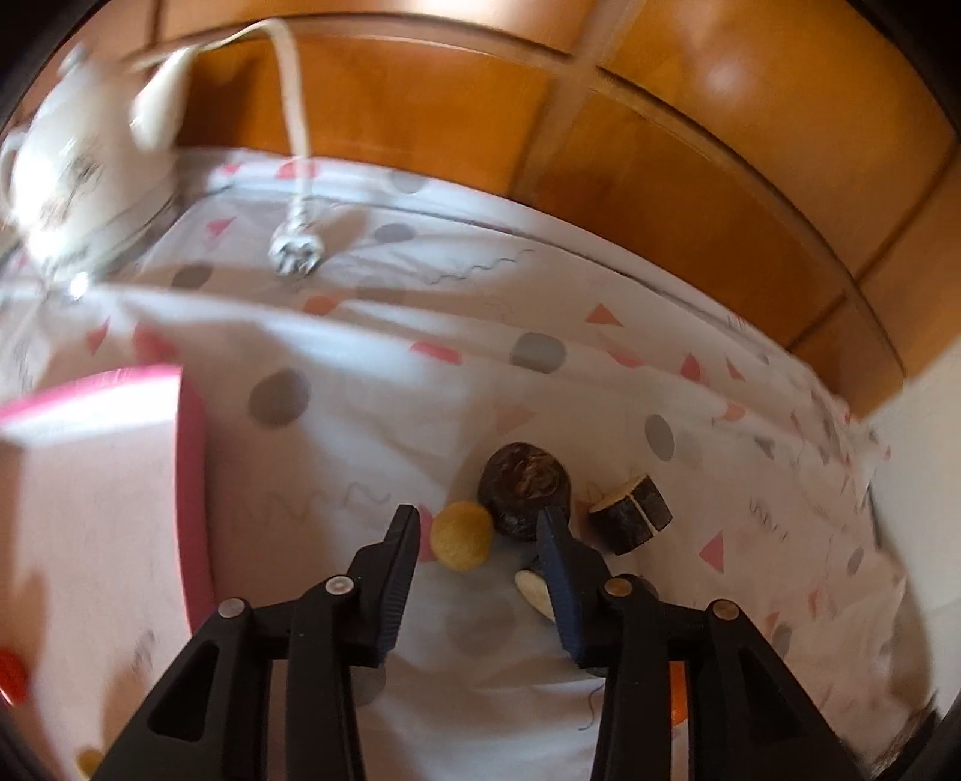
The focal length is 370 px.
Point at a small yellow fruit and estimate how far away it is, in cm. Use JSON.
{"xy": [463, 535], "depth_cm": 13.1}
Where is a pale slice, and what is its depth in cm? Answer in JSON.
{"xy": [535, 592], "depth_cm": 14.0}
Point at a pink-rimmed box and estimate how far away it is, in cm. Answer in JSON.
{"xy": [193, 481], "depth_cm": 10.6}
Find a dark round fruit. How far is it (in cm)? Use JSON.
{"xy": [524, 488], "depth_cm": 14.8}
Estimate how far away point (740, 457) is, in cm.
23.8
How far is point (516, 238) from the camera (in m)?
0.25
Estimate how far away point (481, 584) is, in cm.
14.3
